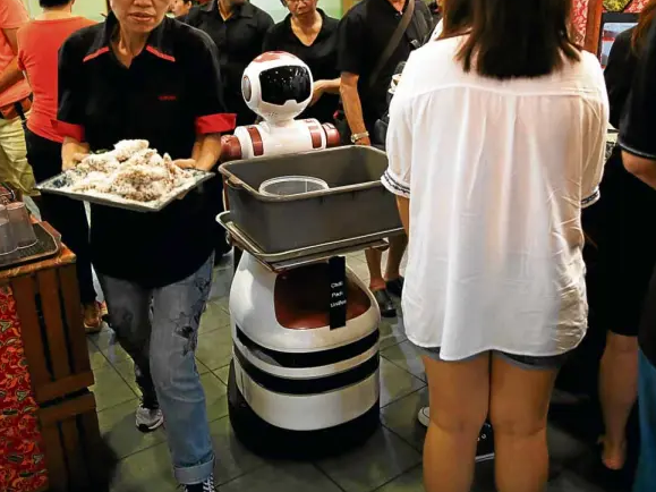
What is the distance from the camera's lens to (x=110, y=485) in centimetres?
207

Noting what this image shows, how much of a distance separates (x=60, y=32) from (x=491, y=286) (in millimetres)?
2117

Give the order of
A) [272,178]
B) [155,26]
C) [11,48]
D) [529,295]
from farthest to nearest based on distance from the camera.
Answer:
[11,48] > [272,178] > [155,26] > [529,295]

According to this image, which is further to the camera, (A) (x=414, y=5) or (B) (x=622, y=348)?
(A) (x=414, y=5)

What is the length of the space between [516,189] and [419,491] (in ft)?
3.65

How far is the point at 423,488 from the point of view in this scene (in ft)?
6.71

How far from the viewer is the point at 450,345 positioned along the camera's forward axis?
4.72ft

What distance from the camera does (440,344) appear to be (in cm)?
148

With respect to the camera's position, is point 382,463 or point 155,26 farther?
point 382,463

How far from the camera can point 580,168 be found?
136 cm

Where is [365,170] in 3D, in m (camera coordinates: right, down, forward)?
(0.12, -0.25, 2.20)

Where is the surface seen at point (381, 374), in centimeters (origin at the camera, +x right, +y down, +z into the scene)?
(22, 52, 269)

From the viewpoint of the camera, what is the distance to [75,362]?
186 cm

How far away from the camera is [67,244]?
9.60 ft

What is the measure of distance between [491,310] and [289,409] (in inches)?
36.1

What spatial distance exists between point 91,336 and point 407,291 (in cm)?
198

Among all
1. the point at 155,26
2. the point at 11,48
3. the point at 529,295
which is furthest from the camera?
the point at 11,48

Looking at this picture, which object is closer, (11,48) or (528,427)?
(528,427)

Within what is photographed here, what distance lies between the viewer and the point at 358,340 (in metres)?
2.11

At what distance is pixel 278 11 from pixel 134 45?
5247 mm

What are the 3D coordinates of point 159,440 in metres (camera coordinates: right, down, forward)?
(-0.59, 0.68, 2.30)

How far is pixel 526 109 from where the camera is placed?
1.29 m

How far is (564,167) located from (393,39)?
5.87ft
